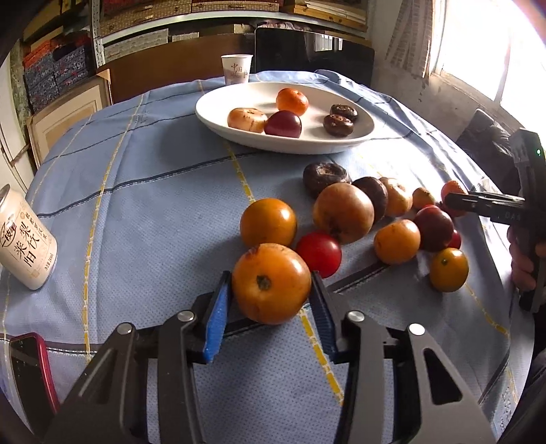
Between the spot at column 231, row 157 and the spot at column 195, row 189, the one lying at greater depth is the spot at column 231, row 157.
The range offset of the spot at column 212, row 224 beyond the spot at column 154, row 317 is 2.0 inches.
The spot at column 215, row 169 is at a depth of 7.9 inches.
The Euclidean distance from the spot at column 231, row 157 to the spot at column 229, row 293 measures 6.1 inches.
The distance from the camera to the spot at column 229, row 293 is 4.1 inches.
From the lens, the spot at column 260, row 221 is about 4.9 inches away.
